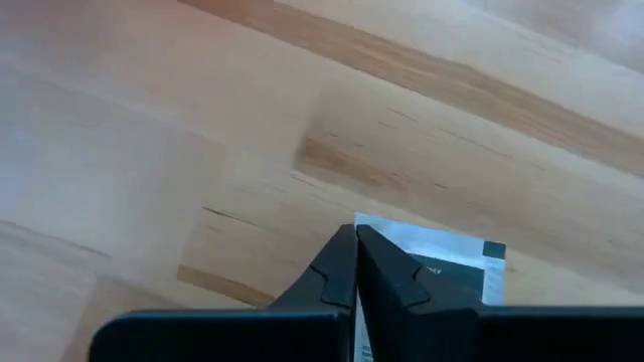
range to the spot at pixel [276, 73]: 12 cm
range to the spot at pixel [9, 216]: 11 cm
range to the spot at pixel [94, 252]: 11 cm
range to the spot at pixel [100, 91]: 11 cm
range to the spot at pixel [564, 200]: 13 cm
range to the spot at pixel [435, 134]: 12 cm
